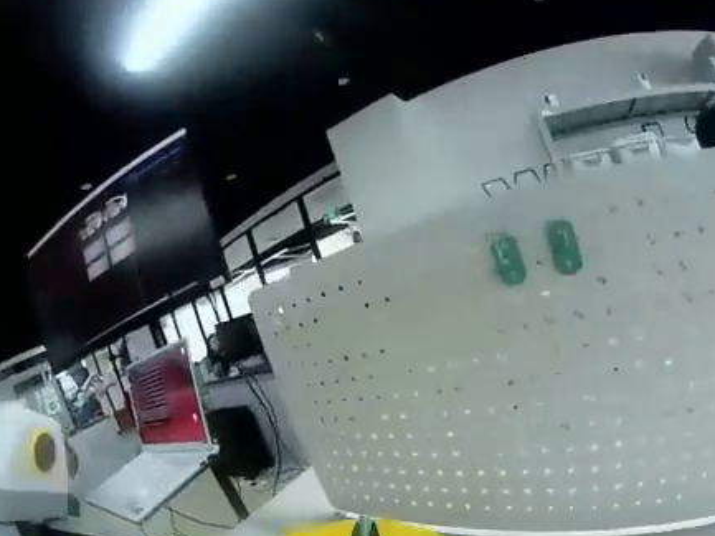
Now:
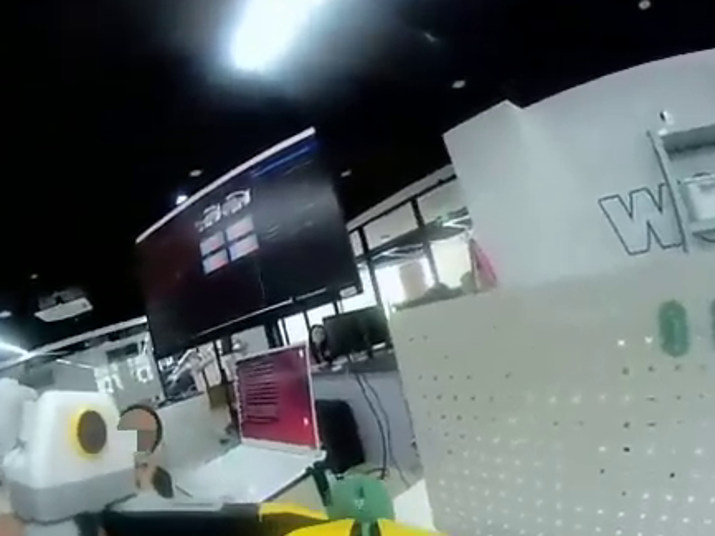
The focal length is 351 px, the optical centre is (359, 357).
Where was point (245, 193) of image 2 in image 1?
[122, 197]
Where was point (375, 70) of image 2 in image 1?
[261, 71]
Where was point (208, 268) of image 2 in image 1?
[92, 275]
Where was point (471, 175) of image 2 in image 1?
[354, 168]
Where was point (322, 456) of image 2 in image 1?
[215, 449]
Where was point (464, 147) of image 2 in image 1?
[347, 142]
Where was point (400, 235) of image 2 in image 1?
[288, 236]
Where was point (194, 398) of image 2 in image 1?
[101, 422]
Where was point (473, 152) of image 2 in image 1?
[356, 146]
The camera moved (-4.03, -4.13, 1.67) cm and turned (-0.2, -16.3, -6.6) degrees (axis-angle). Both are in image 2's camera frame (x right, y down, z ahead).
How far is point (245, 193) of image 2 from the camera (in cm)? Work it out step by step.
Same point in image 1: (122, 197)
Lens distortion: too large to triangulate
Depth ≈ 65.1 cm
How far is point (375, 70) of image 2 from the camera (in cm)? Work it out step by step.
Same point in image 1: (261, 71)
Lens distortion: too large to triangulate
Depth ≈ 173.8 cm
